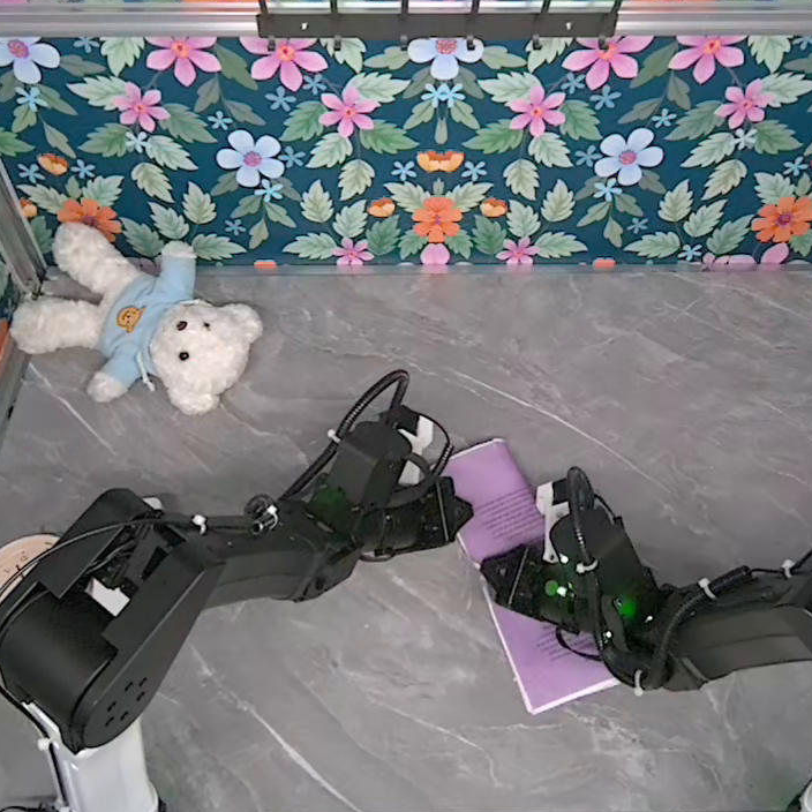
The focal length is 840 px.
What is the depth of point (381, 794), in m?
0.799
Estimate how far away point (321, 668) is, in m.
0.873
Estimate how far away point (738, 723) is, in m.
0.835
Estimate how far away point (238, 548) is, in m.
0.575
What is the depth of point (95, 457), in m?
1.038
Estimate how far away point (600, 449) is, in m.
1.036
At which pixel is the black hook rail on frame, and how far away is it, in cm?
(335, 24), 93.2 cm
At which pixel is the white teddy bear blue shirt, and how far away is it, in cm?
(147, 322), 105.5 cm
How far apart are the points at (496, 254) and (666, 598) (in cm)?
62.8
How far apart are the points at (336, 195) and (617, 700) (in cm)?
71.6
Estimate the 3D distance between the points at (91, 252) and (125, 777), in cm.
69.8
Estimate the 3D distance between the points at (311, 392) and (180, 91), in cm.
40.5
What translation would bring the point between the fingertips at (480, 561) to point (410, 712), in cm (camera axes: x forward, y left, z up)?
-9.2, 8.0, -12.8
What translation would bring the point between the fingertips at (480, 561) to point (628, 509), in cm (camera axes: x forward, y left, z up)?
4.2, -17.6, 5.0
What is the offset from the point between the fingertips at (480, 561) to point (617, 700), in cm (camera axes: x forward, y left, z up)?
-8.6, -13.0, -11.9
